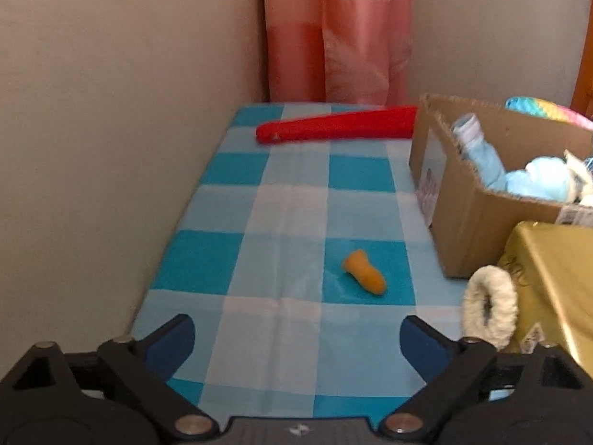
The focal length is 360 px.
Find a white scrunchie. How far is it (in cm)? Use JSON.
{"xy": [490, 284], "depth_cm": 16.3}
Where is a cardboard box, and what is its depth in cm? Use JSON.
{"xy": [471, 221], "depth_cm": 17.7}
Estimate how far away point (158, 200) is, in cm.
22.8
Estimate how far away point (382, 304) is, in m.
0.201
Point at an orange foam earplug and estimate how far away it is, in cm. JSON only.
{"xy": [357, 264], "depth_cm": 21.1}
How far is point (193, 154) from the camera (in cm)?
28.5
